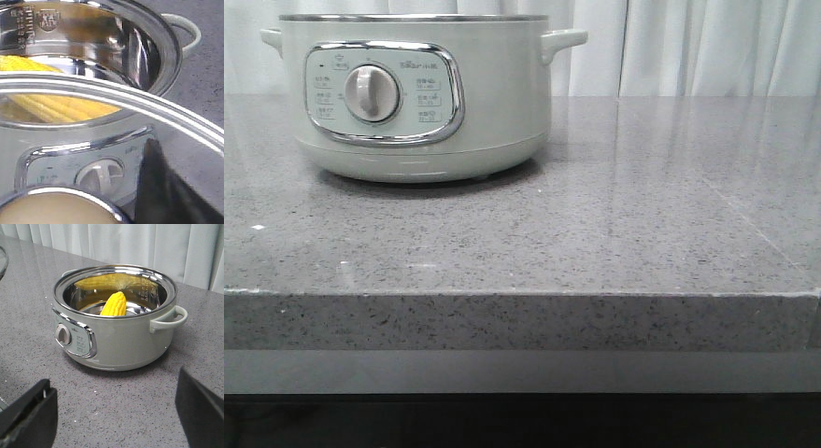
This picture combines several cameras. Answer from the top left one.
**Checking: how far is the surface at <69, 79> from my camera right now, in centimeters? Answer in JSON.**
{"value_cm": 20.0}

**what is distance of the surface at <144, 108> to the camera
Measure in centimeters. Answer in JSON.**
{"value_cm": 19.4}

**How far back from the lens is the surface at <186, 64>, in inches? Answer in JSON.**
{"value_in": 24.5}

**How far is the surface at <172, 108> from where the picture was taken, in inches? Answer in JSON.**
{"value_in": 7.6}

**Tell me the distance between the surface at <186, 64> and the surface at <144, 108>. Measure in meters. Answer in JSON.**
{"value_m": 0.442}

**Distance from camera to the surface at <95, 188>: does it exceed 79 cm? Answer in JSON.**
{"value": false}

